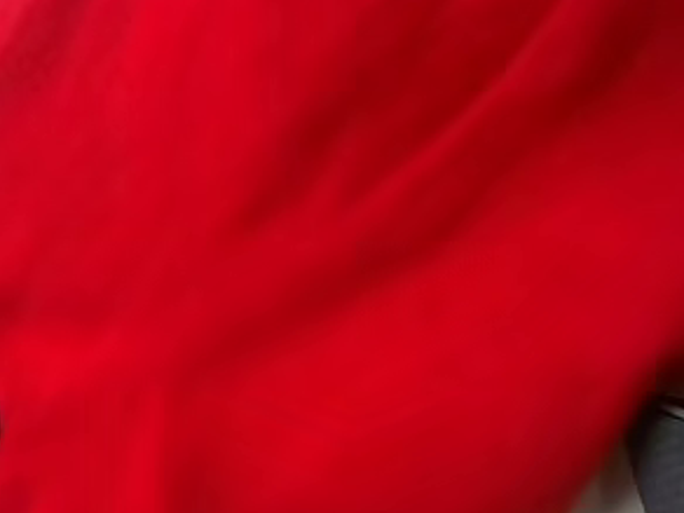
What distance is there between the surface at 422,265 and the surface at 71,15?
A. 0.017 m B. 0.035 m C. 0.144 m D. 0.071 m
D
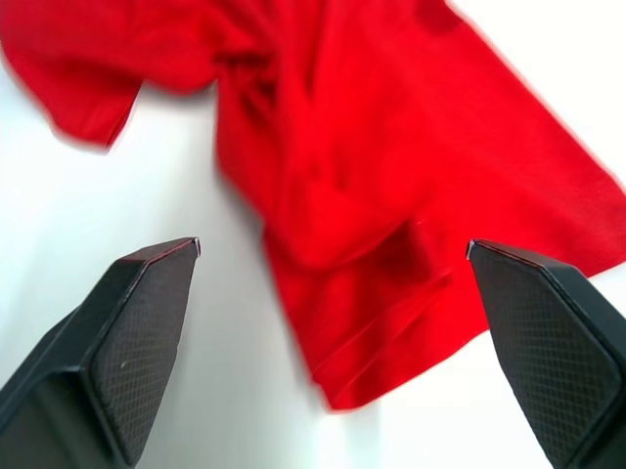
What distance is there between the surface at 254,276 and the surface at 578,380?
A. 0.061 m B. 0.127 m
B
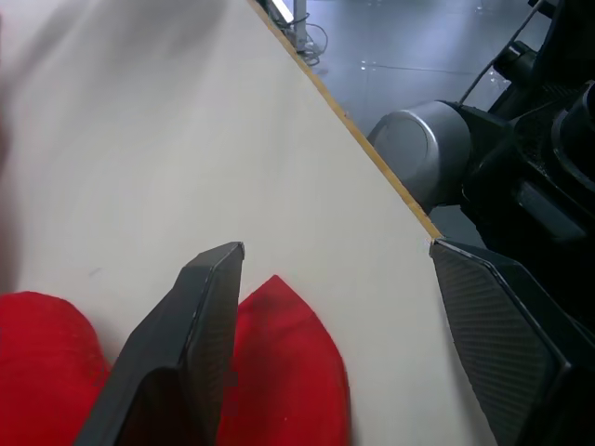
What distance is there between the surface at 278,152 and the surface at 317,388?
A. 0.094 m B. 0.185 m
A
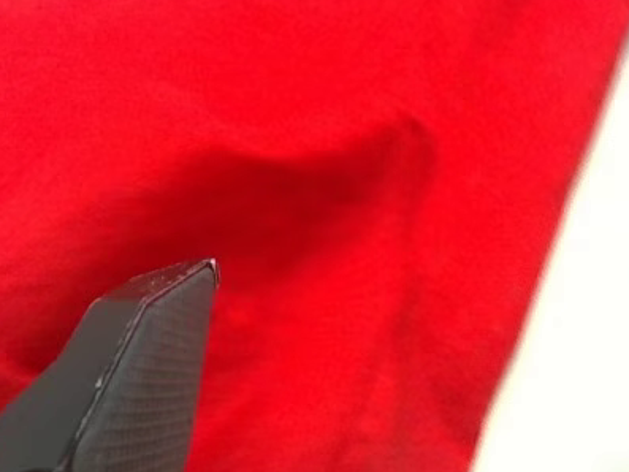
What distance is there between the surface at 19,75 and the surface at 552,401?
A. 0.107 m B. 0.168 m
B
